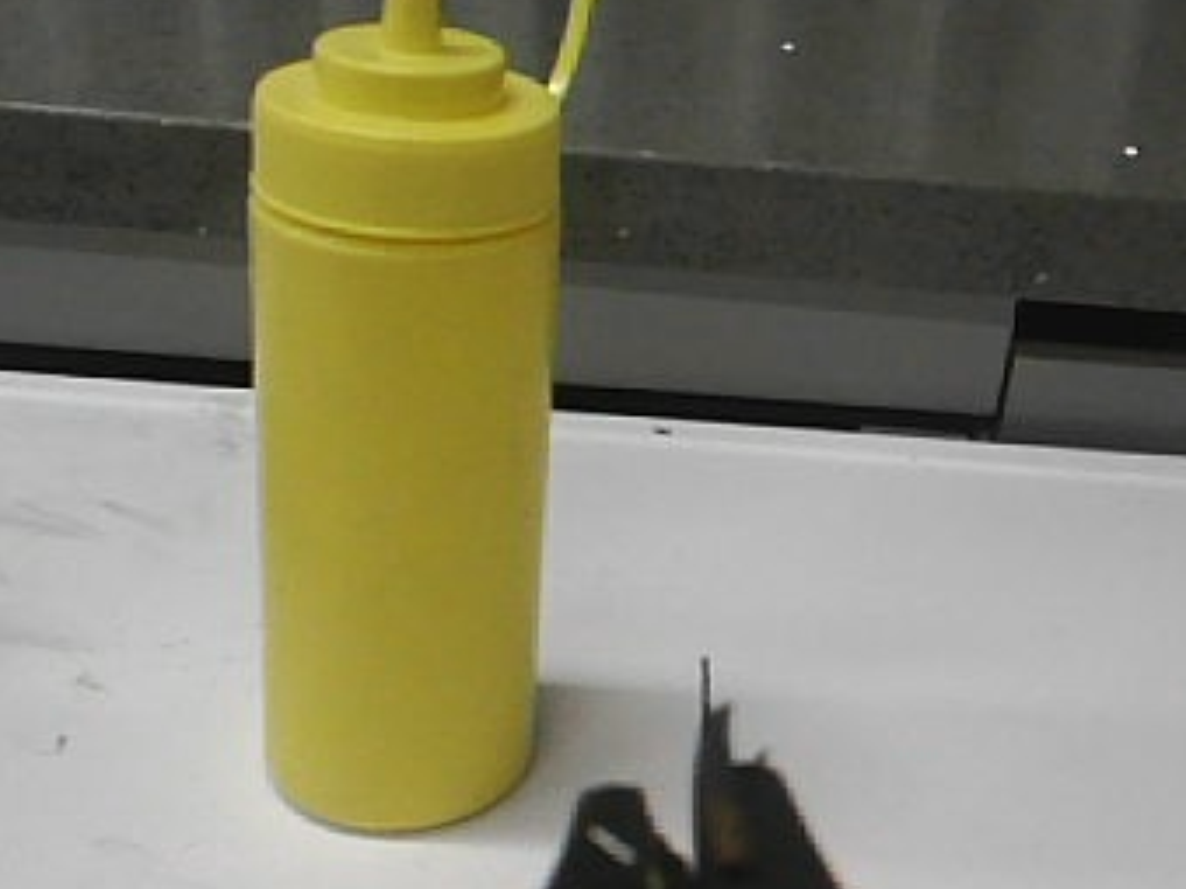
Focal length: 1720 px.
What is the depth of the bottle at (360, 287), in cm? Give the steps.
Physical span ≈ 6.3 cm
Edges: (248, 276), (558, 309)
Apparent span = √((558 − 248)² + (309 − 276)²) = 312 px
Depth = focal length × physical span ÷ apparent span = 1720 × 6.3 ÷ 312 = 34.7 cm
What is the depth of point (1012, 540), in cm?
54.1
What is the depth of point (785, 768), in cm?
42.8
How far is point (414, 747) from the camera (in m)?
0.38
